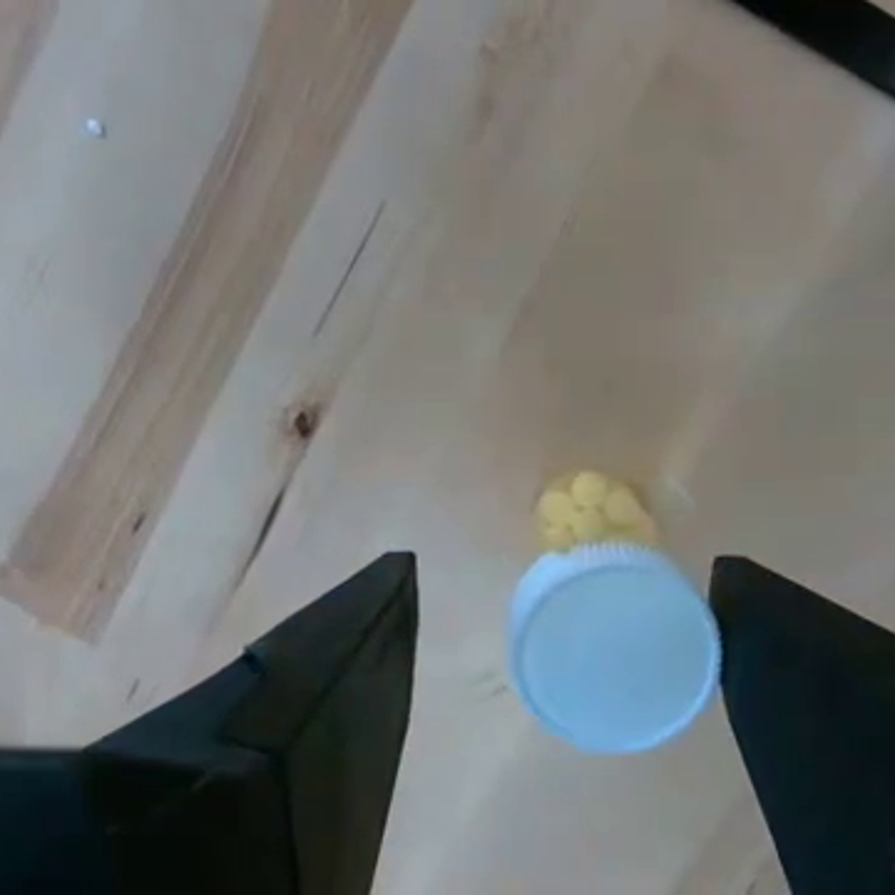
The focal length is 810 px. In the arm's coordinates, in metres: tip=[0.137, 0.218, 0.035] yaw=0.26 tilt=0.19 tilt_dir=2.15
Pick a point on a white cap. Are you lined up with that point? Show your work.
White cap: pixel (612, 622)
Spot straight below the gripper: (579, 594)
Offset right in the image ≈ 0.004 m
Offset up in the image ≈ 0.002 m
Image right, in the arm's axes = (cos(yaw), sin(yaw)) = (cos(0.26), sin(0.26)) = (0.966, 0.257)
Image up, in the arm's axes = (-sin(yaw), cos(yaw)) = (-0.257, 0.966)
Move = offset right × image right + offset up × image up = 0.004 × (0.966, 0.257) + 0.002 × (-0.257, 0.966) = (0.003, 0.003) m
New position = tip + move = (0.137, 0.218) + (0.003, 0.003) = (0.140, 0.221) m
Distance to move = √(0.003² + 0.003²) = 0.004 m
Lined up (within 0.02 m)? 0.004 < 0.02, so yes
